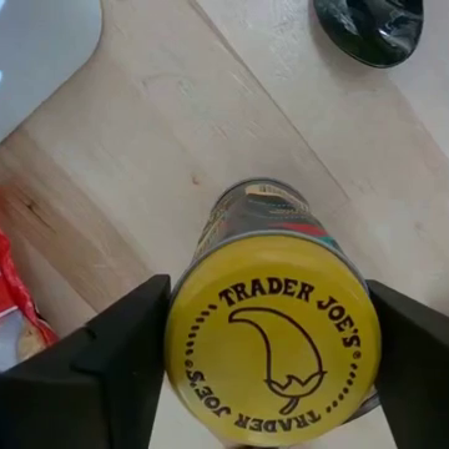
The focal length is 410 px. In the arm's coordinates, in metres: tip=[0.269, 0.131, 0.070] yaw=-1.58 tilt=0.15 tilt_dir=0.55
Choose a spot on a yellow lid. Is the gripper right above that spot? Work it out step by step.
Yellow lid: at (268, 343)
Where the gripper would land: (267, 293)
Gap right in the picture ≈ -0.001 m
Gap up in the picture ≈ 0.000 m
Picture right, in the arm's axes = (cos(yaw), sin(yaw)) = (cos(-1.58), sin(-1.58)) = (-0.009, -1.000)
Picture up, in the arm's axes = (-sin(yaw), cos(yaw)) = (1.000, -0.009)
Move = gap right × picture right + gap up × picture up = -0.001 × (-0.009, -1.000) + 0.000 × (1.000, -0.009) = (0.000, 0.001) m
New position = tip + move = (0.269, 0.131) + (0.000, 0.001) = (0.269, 0.132) m
Distance to move = √(0.000² + 0.001²) = 0.001 m
Lined up (within 0.02 m)? 0.001 < 0.02, so yes
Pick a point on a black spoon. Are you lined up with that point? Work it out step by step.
Black spoon: at (367, 29)
Where the gripper would land: (267, 293)
Gap right in the picture ≈ 0.034 m
Gap up in the picture ≈ 0.078 m
Picture right, in the arm's axes = (cos(yaw), sin(yaw)) = (cos(-1.58), sin(-1.58)) = (-0.009, -1.000)
Picture up, in the arm's axes = (-sin(yaw), cos(yaw)) = (1.000, -0.009)
Move = gap right × picture right + gap up × picture up = 0.034 × (-0.009, -1.000) + 0.078 × (1.000, -0.009) = (0.078, -0.035) m
New position = tip + move = (0.269, 0.131) + (0.078, -0.035) = (0.347, 0.096) m
Distance to move = √(0.078² + (-0.035)²) = 0.085 m
Lined up (within 0.02 m)? 0.085 ≥ 0.02, so no
